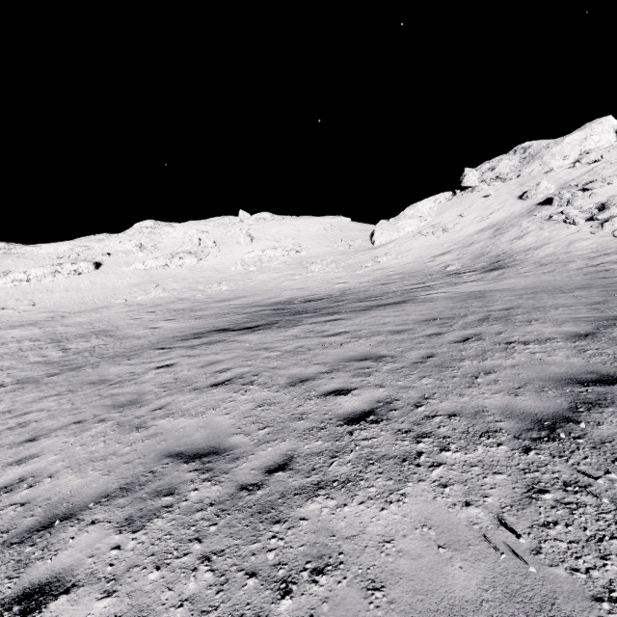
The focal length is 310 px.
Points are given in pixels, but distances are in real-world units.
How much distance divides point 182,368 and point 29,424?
3.72 m

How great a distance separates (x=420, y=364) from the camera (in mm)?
6117

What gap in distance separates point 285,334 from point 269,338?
718mm

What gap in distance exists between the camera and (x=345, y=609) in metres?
2.03

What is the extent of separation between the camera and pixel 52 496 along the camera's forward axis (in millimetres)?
4199

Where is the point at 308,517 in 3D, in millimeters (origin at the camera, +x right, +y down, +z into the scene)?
(4, 1931, 2854)

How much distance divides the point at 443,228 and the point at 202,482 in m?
44.1

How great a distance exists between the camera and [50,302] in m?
38.5

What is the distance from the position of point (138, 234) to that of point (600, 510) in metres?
71.1

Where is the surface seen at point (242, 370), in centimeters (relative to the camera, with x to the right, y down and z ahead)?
(-173, 163, 806)

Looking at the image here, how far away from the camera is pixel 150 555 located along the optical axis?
280cm

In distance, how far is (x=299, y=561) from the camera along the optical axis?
7.98 feet

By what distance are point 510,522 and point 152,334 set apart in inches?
778

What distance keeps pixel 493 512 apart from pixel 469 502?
0.19 m

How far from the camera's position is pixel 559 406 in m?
3.81

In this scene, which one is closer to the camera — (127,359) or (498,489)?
(498,489)

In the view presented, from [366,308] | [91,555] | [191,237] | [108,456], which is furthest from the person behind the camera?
[191,237]

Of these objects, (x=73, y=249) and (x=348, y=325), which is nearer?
(x=348, y=325)

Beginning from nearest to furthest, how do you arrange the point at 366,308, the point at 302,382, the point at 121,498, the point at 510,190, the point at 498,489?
the point at 498,489
the point at 121,498
the point at 302,382
the point at 366,308
the point at 510,190

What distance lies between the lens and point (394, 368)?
242 inches

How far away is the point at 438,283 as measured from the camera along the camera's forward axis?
22.5 meters

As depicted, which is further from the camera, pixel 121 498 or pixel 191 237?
pixel 191 237

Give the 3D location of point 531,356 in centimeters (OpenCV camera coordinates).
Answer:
(405, 87, 560)
